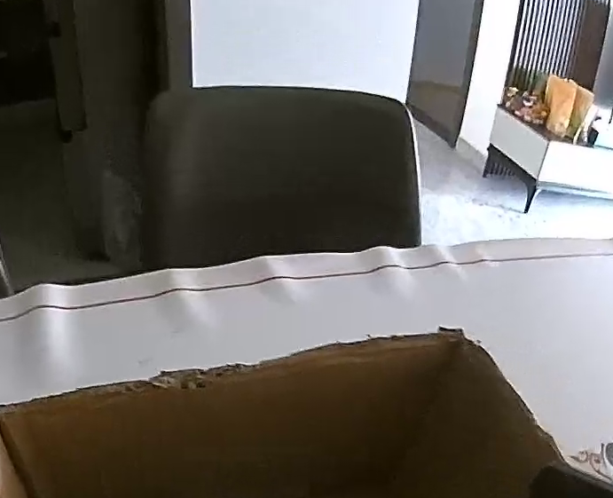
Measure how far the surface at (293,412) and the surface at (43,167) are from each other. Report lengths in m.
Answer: 2.34
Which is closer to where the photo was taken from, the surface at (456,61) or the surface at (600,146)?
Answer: surface at (600,146)
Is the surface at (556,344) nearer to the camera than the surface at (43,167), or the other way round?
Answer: surface at (556,344)
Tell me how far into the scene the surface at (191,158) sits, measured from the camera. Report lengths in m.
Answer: 0.67
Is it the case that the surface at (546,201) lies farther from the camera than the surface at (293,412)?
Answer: Yes
